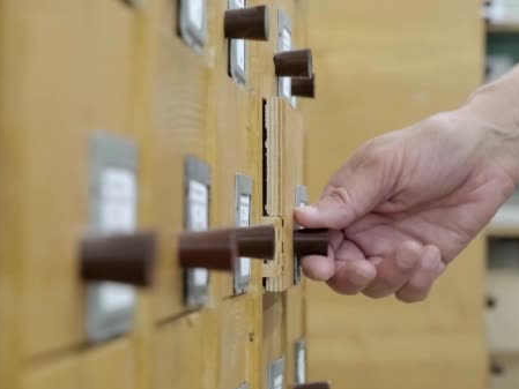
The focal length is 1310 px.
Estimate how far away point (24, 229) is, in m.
0.39
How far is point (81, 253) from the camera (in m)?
0.41
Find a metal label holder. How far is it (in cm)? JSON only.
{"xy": [99, 163], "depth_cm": 41.9}
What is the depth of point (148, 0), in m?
0.45
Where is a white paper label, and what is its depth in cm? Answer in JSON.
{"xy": [117, 223], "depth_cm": 42.9}
